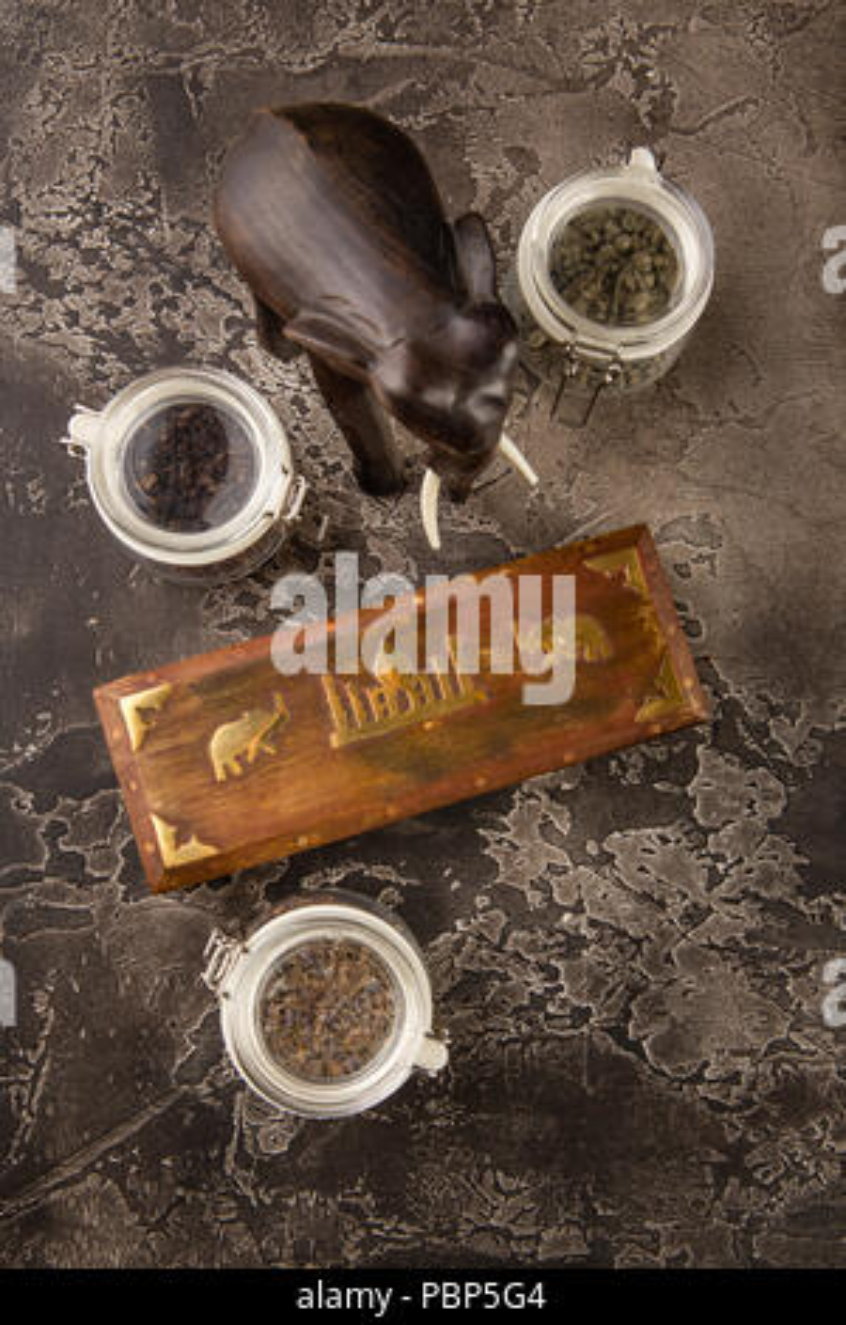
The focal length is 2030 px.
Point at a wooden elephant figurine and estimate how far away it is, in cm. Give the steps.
Position in the image: (373, 291)
Edge pixels: (272, 111), (475, 477)
Apparent span = √((475 - 272)² + (477 - 111)²) = 419 px
True span ≈ 15.0 cm
Depth = focal length × true span / apparent span = 2030 × 15.0 / 419 = 72.7 cm
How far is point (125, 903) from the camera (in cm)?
90.2
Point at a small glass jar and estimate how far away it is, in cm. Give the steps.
Position in the image: (610, 339)
Edge pixels: (559, 393), (652, 156)
Apparent span = √((652 - 559)² + (393 - 156)²) = 255 px
True span ≈ 10.8 cm
Depth = focal length × true span / apparent span = 2030 × 10.8 / 255 = 86.0 cm
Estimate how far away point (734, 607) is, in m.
0.908
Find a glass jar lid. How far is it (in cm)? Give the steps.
Position in the image: (325, 1007)
Edge pixels: (210, 945), (441, 1067)
Apparent span = √((441 - 210)² + (1067 - 945)²) = 261 px
True span ≈ 11.0 cm
Depth = focal length × true span / apparent span = 2030 × 11.0 / 261 = 85.6 cm
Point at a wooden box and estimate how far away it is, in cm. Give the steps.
Position in the image: (384, 734)
Edge pixels: (125, 796), (683, 644)
Apparent span = √((683 - 125)² + (796 - 644)²) = 578 px
True span ≈ 24.5 cm
Depth = focal length × true span / apparent span = 2030 × 24.5 / 578 = 86.0 cm
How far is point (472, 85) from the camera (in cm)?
91.4
